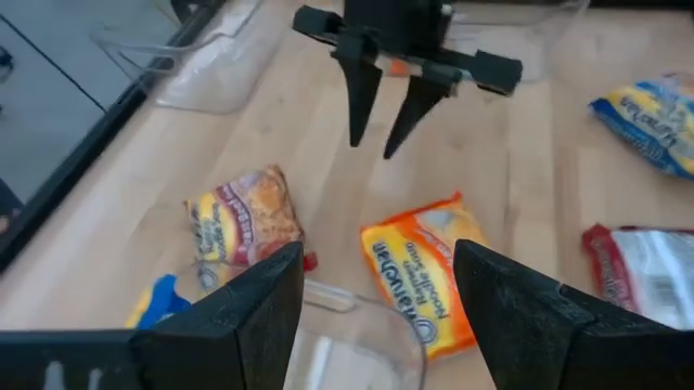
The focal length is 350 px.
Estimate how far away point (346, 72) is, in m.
0.277
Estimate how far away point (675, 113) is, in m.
0.349
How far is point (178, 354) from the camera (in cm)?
4.2
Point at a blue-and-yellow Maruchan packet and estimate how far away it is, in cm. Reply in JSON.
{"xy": [644, 109], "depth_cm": 36.1}
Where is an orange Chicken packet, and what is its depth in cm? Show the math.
Position in the image: (408, 243)
Opposite edges: (411, 211), (463, 349)
Size in the image = √((463 − 411)² + (349 − 211)²) = 147 px
True size ≈ 12.3 cm
Depth = focal length × true size ÷ size in the image = 350 × 12.3 ÷ 147 = 29.3 cm
